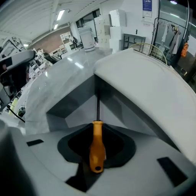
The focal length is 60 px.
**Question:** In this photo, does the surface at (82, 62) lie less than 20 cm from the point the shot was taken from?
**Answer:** No.

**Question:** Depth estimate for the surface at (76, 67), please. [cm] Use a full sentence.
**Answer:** Relative to the camera, the surface at (76, 67) sits at a depth of 25.4 cm.

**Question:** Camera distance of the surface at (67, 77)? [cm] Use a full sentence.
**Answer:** From the lens, the surface at (67, 77) is about 22.4 cm away.

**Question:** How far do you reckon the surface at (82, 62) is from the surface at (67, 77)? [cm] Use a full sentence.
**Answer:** Measured in 3D, the distance from the surface at (82, 62) to the surface at (67, 77) is 11.5 cm.

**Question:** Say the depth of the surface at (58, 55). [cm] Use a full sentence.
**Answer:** Measured from the camera, the surface at (58, 55) is 428.1 cm away.

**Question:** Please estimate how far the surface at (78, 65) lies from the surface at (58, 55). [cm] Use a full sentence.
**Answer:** Going straight from the surface at (78, 65) to the surface at (58, 55) covers 682.4 cm.

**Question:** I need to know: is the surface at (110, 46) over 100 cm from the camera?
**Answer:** Yes.

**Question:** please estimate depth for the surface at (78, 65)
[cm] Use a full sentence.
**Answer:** The photo places the surface at (78, 65) at a depth of 26.1 cm.

